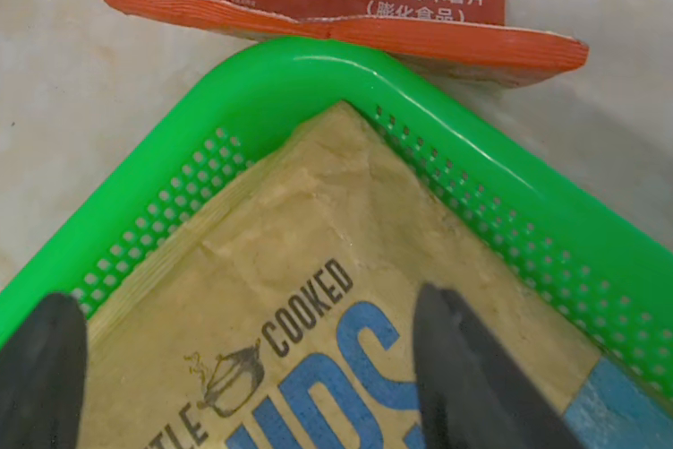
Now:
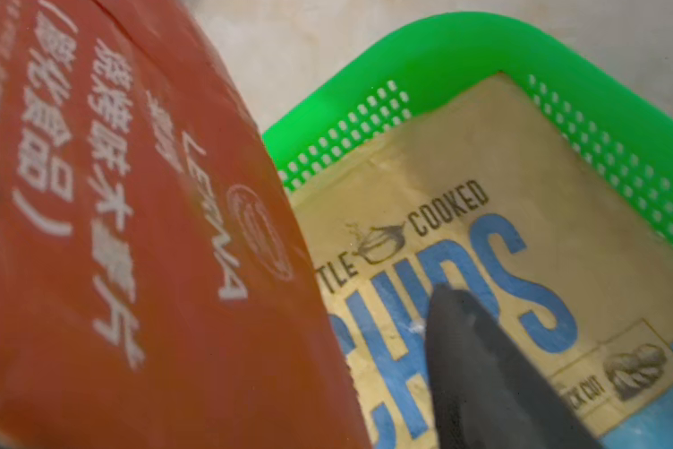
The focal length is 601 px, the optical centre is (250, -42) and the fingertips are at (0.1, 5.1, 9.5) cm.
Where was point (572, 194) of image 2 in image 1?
[435, 249]
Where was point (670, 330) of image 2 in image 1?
[556, 406]
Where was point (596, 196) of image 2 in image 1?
[459, 246]
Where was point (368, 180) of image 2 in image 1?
[205, 278]
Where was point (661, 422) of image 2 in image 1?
out of view
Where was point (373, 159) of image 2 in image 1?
[208, 242]
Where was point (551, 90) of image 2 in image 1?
[396, 119]
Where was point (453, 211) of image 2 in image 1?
[315, 309]
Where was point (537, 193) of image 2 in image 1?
[401, 257]
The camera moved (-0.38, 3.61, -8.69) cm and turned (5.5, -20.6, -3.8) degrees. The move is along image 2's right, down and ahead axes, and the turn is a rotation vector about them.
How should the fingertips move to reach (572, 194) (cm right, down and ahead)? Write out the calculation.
In image 1: (435, 249)
Lens distortion: small
Without the rotation = (435, 249) rotated by (-5.5, 20.6, 3.8) degrees = (707, 419)
Shift in y = 419 - 194 = 225 px
Pixels from centre = 419 - (-42) = 461 px
Depth = (focal length · move down - pixels from centre · move ahead) / shift = (601 · 3.61 - 461 · (-8.69)) / 225 = (2169.61 - (-4006.09)) / 225 = 6175.7 / 225 = 27.4 cm
Right of the camera ≈ 14.6 cm
Down from the camera ≈ 10.0 cm
From the fingertips = (right, down, depth) - fingertips = (14.6, 10.0, 27.4) - (0.1, 5.1, 9.5) = (14.5, 4.9, 17.9) cm
Between the fingers? no
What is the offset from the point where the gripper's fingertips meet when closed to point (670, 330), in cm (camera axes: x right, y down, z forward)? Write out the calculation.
In image 1: (556, 406)
Lens distortion: small
Without the rotation = (556, 406) rotated by (-5.5, 20.6, 3.8) degrees = (914, 716)
Shift in y = 716 - 330 = 386 px
Pixels from centre = 716 - (-42) = 758 px
Depth = (focal length · move down - pixels from centre · move ahead) / shift = (601 · 3.61 - 758 · (-8.69)) / 386 = (2169.61 - (-6587.02)) / 386 = 8756.63 / 386 = 22.7 cm
Right of the camera ≈ 15.9 cm
Down from the camera ≈ 13.0 cm
From the fingertips = (right, down, depth) - fingertips = (15.9, 13.0, 22.7) - (0.1, 5.1, 9.5) = (15.8, 7.9, 13.2) cm
Between the fingers? no
